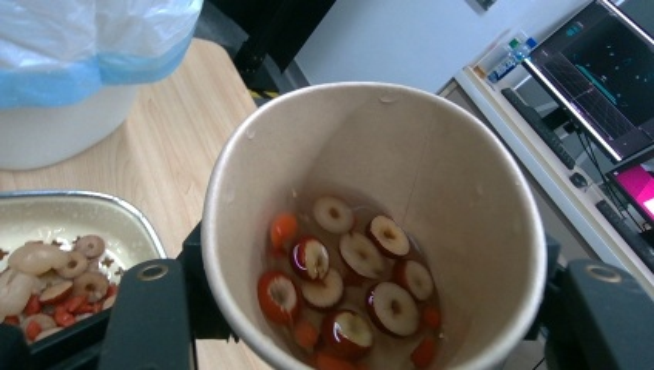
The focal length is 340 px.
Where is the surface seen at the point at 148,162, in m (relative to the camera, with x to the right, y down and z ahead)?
(-0.213, -0.027, 0.401)

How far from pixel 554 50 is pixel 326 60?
103.2cm

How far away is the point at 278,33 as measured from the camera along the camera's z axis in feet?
5.082

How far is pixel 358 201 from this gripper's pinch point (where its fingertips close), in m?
0.025

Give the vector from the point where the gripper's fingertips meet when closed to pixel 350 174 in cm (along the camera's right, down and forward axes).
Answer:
(0.1, -1.0, 1.8)

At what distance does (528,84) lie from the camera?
70.60 inches

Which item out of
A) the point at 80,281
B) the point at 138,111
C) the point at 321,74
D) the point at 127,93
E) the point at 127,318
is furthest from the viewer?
the point at 321,74

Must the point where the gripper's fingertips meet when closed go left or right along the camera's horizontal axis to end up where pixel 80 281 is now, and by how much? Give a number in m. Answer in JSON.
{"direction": "left", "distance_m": 0.155}

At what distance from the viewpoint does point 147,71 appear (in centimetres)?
27.0

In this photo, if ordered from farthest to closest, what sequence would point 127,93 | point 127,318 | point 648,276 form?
point 648,276
point 127,93
point 127,318

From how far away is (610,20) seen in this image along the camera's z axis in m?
1.325

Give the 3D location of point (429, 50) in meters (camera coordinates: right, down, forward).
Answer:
(0.423, -0.551, 1.364)

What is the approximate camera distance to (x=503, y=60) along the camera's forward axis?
134.1 centimetres

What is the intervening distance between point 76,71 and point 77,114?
0.082m

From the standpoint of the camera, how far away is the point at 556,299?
0.068 metres

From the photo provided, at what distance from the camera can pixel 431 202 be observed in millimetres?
117

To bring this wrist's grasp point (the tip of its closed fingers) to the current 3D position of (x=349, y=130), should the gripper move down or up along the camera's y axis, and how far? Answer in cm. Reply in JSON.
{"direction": "up", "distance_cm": 2.5}

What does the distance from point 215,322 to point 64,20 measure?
0.225m

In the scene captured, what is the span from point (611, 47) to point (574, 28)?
157 mm

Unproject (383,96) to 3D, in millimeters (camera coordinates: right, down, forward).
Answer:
(18, -27, 103)

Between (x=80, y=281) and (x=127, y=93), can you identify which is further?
(x=127, y=93)

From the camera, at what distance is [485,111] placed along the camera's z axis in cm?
125.2

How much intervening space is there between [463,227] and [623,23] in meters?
1.766

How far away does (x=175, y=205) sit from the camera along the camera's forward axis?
0.389m

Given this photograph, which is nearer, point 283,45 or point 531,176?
point 531,176
